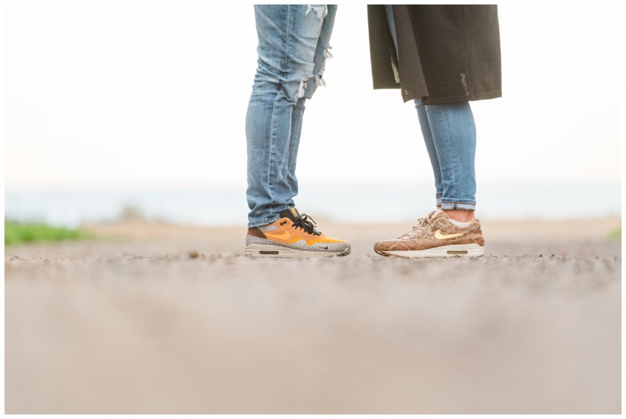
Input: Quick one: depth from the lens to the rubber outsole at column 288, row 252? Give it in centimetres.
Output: About 242.5 centimetres.
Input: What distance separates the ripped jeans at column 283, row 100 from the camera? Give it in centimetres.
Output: About 237.9 centimetres.
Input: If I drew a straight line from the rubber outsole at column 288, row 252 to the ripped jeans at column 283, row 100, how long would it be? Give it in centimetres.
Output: About 41.2 centimetres.
